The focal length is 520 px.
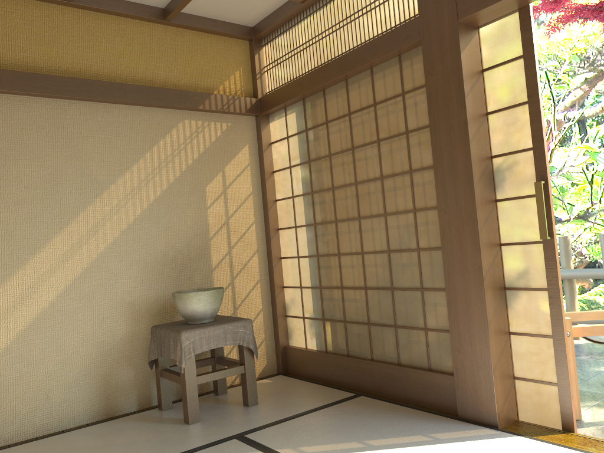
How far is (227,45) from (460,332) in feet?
9.94

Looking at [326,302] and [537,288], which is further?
[326,302]

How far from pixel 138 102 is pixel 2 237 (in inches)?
52.1

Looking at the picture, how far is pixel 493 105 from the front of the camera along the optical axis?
2.96m

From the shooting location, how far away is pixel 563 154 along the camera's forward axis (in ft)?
26.4

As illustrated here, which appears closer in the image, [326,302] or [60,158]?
[60,158]

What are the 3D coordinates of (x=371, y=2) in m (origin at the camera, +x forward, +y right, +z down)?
(3.52, 0.47, -1.51)

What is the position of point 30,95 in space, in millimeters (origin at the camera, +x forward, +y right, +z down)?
(3493, -1814, -872)

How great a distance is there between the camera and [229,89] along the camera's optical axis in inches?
175

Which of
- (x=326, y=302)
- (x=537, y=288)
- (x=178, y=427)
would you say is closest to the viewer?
(x=537, y=288)

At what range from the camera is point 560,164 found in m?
8.06

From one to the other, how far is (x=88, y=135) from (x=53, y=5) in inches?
36.3

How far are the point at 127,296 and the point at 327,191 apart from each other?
5.45 feet

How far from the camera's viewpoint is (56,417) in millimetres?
3442

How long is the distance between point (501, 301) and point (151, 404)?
2546 millimetres

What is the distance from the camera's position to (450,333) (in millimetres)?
3023

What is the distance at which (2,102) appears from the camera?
11.1ft

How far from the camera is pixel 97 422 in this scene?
3.57 m

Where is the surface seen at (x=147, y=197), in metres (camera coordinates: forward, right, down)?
(3.93, -1.16, -0.22)

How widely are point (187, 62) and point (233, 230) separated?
1414 millimetres

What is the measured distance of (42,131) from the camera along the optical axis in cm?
353

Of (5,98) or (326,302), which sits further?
(326,302)

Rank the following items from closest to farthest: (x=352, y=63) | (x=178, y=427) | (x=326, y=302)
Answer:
(x=178, y=427), (x=352, y=63), (x=326, y=302)
